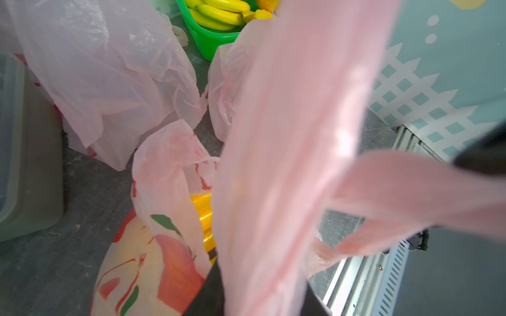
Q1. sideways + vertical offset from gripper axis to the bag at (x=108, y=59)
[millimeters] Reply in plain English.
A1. To line the gripper up with the bag at (x=108, y=59) in its own frame, it should move 169 mm to the left and 86 mm up.

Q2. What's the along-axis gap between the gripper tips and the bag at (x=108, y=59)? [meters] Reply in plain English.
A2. Measured along the approach axis, the fingertips are short of the bag at (x=108, y=59) by 0.16 m.

